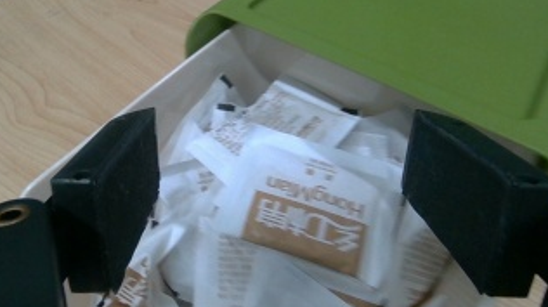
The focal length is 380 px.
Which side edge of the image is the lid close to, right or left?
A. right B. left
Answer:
A. right
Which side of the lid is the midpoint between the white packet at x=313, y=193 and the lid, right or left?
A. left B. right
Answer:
A. left
